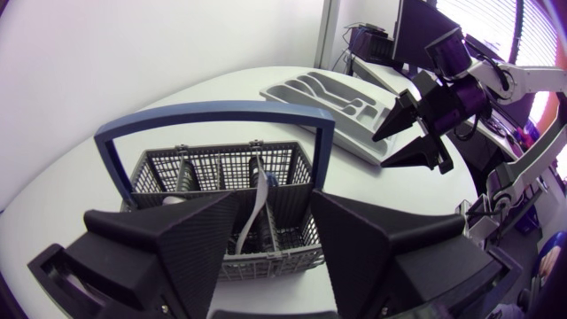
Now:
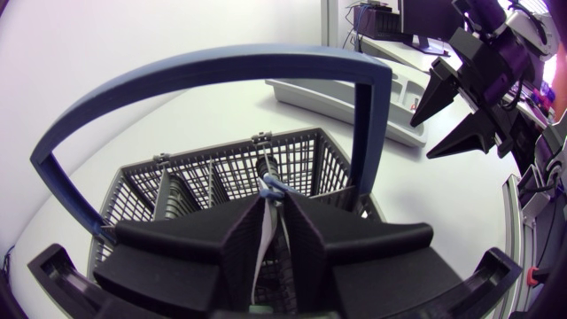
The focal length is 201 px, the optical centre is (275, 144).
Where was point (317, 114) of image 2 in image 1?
[298, 127]
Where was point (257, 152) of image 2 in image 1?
[251, 153]
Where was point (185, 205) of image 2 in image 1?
[193, 184]
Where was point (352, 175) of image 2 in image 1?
[312, 176]
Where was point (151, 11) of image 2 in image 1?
[168, 9]
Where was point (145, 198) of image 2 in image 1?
[159, 176]
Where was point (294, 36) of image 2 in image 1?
[291, 49]
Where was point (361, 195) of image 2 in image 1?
[315, 189]
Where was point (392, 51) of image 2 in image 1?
[380, 76]
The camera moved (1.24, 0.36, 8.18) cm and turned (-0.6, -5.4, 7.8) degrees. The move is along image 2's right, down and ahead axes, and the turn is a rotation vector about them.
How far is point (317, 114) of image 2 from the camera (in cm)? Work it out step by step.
Same point in image 1: (298, 127)
Lens distortion: small
Without the rotation = (298, 127) rotated by (0.6, 5.4, -7.8) degrees = (315, 120)
Disparity in y = 120 − 114 = 6 px, too small to triangulate
Depth ≈ 41.3 cm
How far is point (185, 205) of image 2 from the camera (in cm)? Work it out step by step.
Same point in image 1: (193, 184)
Lens distortion: too large to triangulate
Depth ≈ 18.3 cm
